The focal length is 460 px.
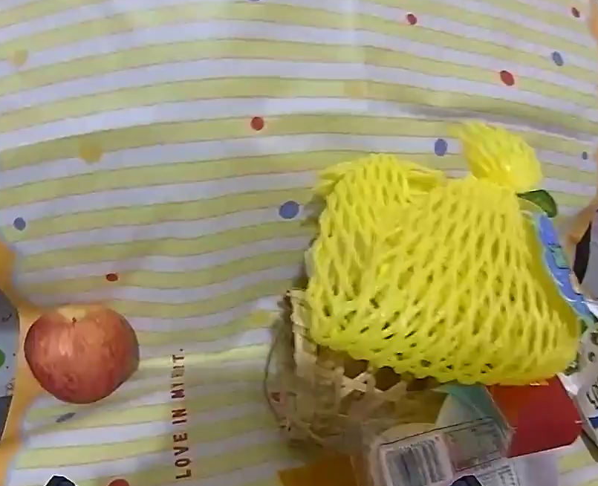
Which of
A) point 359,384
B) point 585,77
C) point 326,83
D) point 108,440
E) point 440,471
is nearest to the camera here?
point 440,471

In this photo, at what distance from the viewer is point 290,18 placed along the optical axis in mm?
289

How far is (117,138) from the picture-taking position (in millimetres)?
278

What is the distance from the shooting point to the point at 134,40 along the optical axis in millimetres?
265

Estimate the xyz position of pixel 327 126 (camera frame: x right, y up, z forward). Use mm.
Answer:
(20, 83, 317)

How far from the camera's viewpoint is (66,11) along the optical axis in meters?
0.253

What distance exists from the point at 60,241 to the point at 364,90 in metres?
0.239

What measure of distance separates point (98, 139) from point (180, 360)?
0.183m

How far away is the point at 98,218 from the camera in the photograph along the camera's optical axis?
294mm

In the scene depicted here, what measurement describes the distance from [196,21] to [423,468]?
0.288m

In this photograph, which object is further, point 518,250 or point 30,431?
point 30,431

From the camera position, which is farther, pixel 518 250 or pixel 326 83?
pixel 326 83

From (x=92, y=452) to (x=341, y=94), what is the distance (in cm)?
29.4

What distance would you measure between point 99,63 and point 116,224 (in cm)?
11.2

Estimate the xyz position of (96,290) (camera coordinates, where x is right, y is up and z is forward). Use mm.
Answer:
(-150, -30, 318)

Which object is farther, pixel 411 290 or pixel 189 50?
pixel 189 50

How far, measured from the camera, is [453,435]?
0.639 feet

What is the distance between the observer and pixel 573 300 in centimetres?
18.6

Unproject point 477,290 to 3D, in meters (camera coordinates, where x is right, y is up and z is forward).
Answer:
(0.076, -0.017, 0.185)

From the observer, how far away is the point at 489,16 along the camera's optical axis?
346 mm

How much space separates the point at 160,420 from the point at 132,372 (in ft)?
0.208

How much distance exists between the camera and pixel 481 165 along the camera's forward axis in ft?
0.770

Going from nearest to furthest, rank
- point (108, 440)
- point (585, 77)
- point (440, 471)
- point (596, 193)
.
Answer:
point (440, 471), point (108, 440), point (585, 77), point (596, 193)
